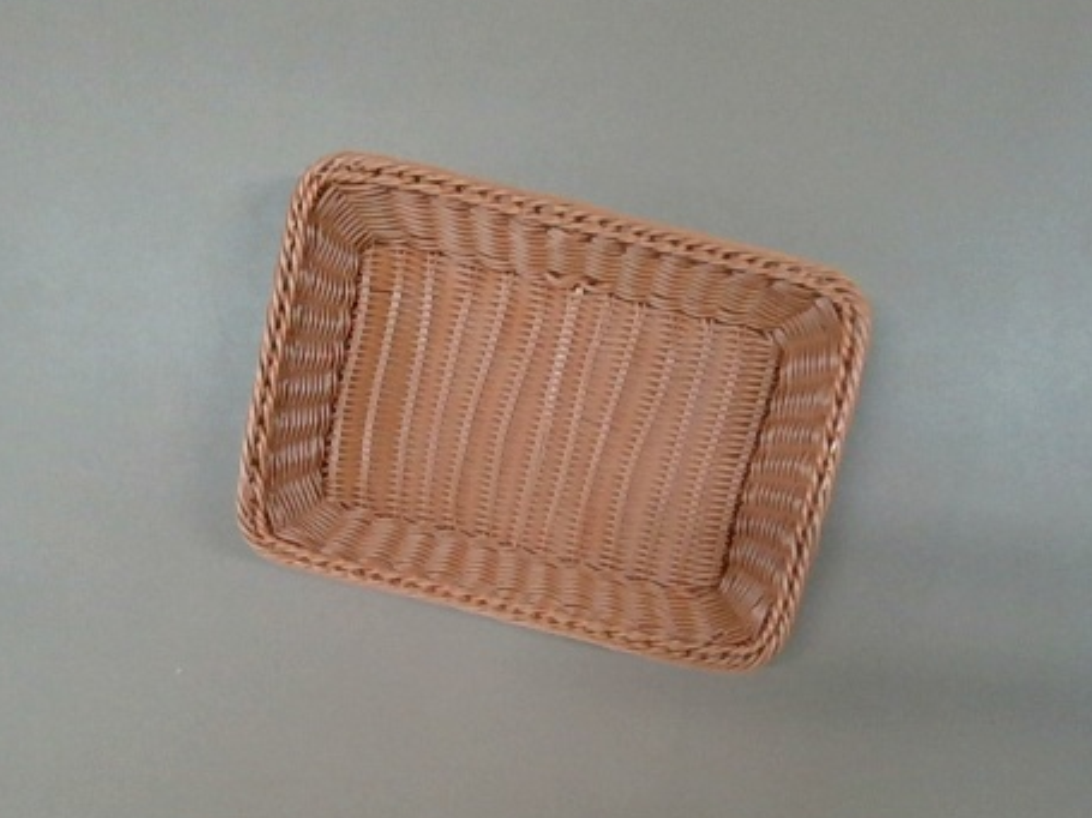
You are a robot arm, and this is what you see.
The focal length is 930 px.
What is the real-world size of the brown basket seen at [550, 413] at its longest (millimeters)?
close to 346 millimeters
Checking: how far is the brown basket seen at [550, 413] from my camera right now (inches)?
I'd estimate 23.9 inches.
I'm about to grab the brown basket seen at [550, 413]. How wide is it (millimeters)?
Around 245 millimeters, I'd say.
